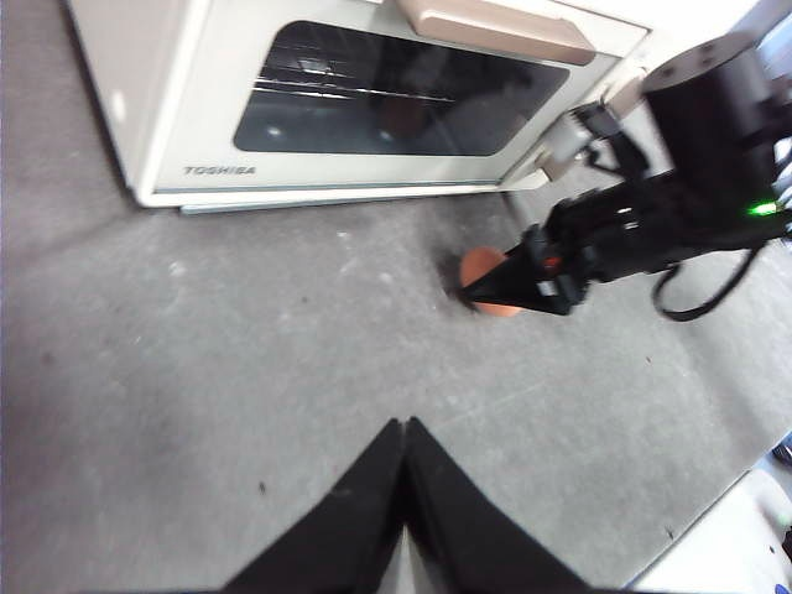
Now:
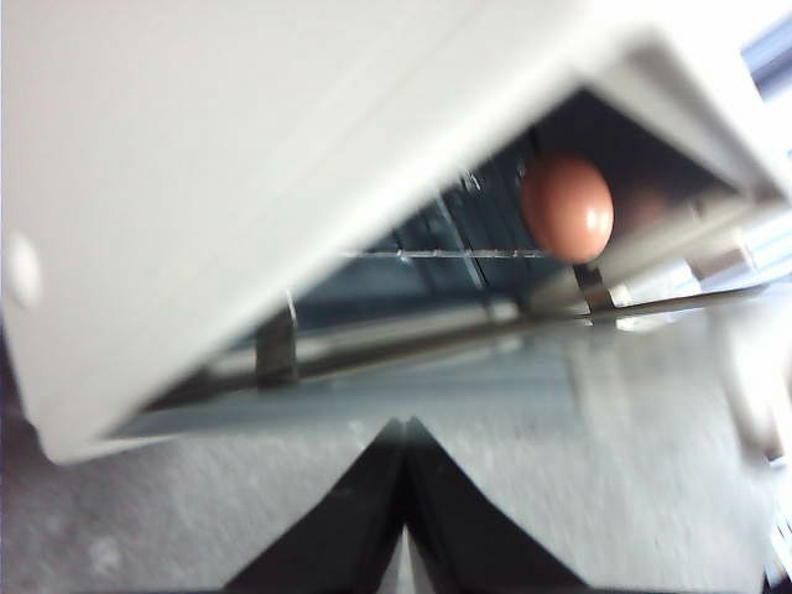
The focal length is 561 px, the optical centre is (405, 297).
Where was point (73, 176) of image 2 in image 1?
[126, 45]
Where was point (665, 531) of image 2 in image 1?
[662, 357]
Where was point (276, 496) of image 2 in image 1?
[284, 266]
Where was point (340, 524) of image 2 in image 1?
on the gripper
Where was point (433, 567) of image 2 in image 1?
on the gripper
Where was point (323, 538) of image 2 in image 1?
on the gripper
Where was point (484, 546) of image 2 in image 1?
on the gripper
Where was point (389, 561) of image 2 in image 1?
on the gripper
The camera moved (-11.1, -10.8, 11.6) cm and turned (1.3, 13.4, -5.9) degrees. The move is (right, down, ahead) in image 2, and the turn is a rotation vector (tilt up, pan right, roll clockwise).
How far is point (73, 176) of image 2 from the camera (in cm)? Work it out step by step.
In image 1: (126, 45)
Lens distortion: small
Without the rotation = (126, 45) rotated by (-1.3, -13.4, 5.9) degrees = (-25, -17)
Parallax in y = -17 - 176 = -193 px
Pixels from centre = -17 - 297 = -314 px
Depth = (focal length × move down - pixels from centre × move ahead) / parallax = (561 × (-10.8) - (-314) × 11.6) / (-193) = (-6058.8 - (-3642.4)) / (-193) = -2416.4 / (-193) = 12.5 cm
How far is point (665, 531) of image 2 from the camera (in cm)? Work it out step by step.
In image 1: (662, 357)
Lens distortion: small
Without the rotation = (662, 357) rotated by (-1.3, -13.4, 5.9) degrees = (510, 383)
Parallax in x = 510 - 665 = -155 px
Pixels from centre = 510 - 405 = 105 px
Depth = (focal length × move right - pixels from centre × move ahead) / parallax = (561 × (-11.1) - 105 × 11.6) / (-155) = (-6227.1 - 1218) / (-155) = -7445.1 / (-155) = 48.0 cm
